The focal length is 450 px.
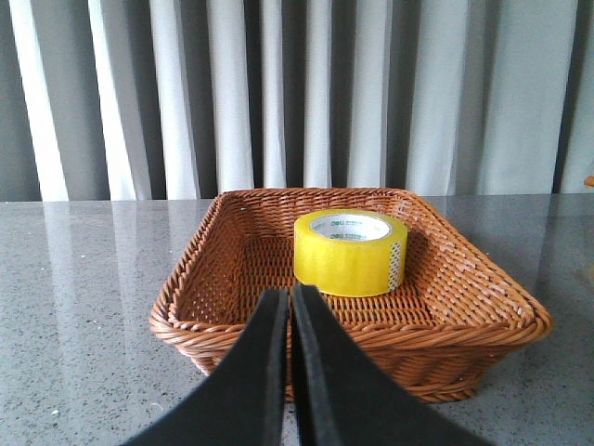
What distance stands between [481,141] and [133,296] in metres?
0.624

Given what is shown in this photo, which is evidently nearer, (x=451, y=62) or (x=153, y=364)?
(x=153, y=364)

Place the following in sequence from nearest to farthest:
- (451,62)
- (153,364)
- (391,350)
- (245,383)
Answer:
(245,383), (391,350), (153,364), (451,62)

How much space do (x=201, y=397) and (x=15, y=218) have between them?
2.441 ft

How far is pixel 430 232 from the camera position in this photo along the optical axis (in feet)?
1.514

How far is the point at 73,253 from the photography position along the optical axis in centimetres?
56.0

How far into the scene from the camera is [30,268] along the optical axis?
0.515 m

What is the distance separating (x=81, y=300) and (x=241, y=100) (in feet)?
1.411

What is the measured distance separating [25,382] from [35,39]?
57.3 centimetres

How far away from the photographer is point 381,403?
0.066 meters

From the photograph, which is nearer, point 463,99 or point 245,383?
point 245,383

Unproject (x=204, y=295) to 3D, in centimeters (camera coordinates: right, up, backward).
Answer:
(-7.3, -7.2, -35.5)

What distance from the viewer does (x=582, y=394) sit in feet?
0.996

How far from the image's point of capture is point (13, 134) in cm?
79.4

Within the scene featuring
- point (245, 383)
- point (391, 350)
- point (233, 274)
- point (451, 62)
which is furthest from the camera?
point (451, 62)

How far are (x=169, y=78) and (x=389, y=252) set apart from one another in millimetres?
507

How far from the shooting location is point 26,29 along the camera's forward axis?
702 millimetres

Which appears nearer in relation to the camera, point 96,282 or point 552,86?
point 96,282

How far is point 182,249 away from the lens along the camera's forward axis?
567 mm

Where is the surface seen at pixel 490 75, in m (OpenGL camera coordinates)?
(0.316, 0.207, -0.751)

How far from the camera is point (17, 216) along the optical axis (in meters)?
0.704

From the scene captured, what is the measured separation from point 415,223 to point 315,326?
0.435 meters

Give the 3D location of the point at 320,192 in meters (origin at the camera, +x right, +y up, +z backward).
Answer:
(0.029, 0.012, -0.574)
